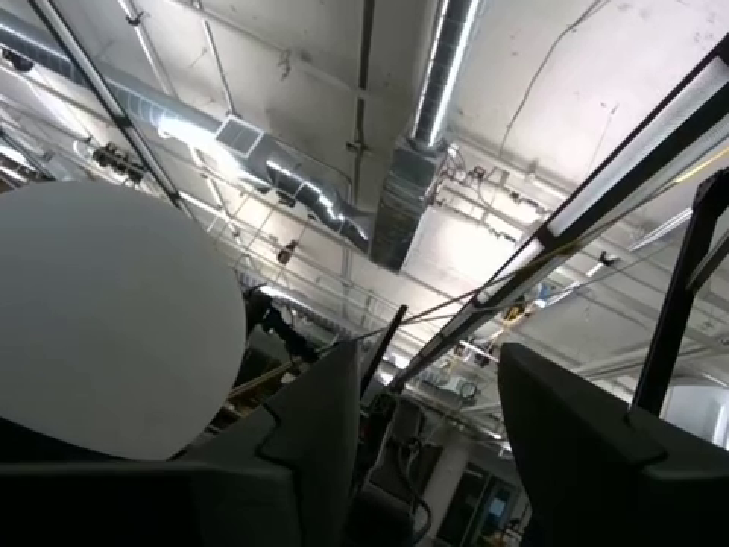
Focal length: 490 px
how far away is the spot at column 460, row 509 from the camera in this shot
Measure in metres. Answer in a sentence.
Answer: The range from the camera to the spot at column 460, row 509 is 4.728m.
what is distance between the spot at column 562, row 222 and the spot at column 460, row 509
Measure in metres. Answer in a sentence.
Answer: Taking depth into account, the spot at column 562, row 222 and the spot at column 460, row 509 are 3.648m apart.
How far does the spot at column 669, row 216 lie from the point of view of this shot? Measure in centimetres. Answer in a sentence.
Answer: The camera sees the spot at column 669, row 216 at a depth of 239.1cm.
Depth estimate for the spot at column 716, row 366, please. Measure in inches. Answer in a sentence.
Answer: In camera coordinates, the spot at column 716, row 366 has a depth of 123.6in.
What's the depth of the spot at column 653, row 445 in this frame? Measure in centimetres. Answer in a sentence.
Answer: From the lens, the spot at column 653, row 445 is about 6.0cm away.
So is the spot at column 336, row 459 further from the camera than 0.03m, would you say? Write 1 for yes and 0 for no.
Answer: 1
